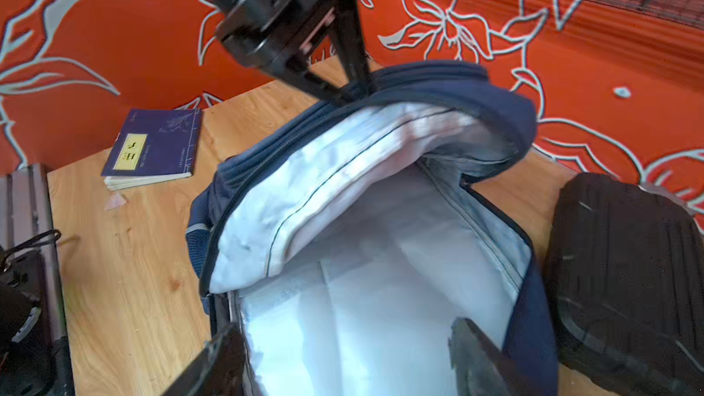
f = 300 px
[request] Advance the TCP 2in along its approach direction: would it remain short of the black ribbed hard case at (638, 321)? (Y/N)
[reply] Y
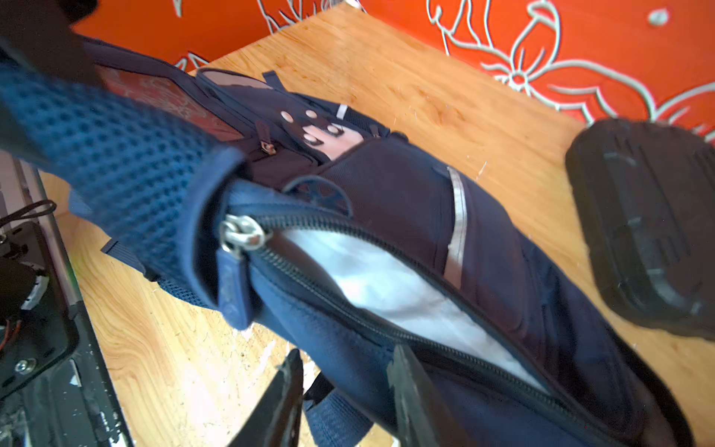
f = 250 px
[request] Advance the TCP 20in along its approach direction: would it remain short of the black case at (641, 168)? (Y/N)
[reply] N
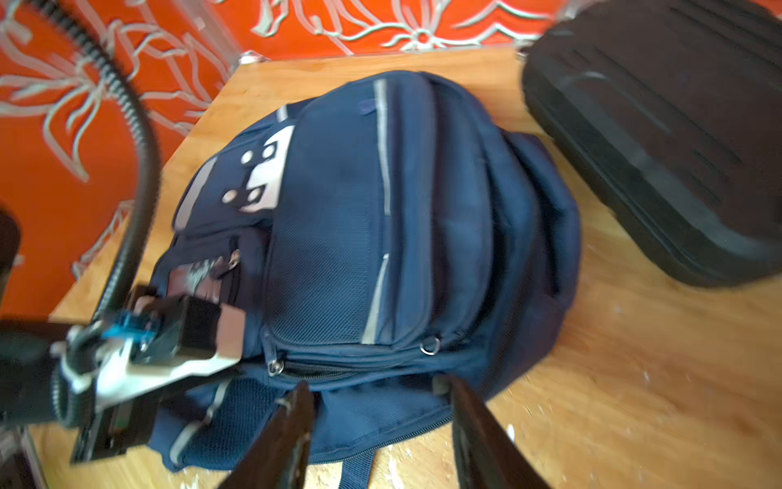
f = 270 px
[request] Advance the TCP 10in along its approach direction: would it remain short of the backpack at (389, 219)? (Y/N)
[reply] N
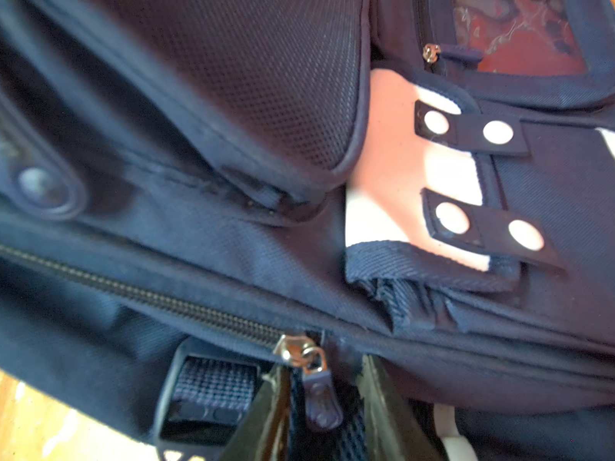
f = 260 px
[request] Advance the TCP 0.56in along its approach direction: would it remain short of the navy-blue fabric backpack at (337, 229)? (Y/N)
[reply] Y
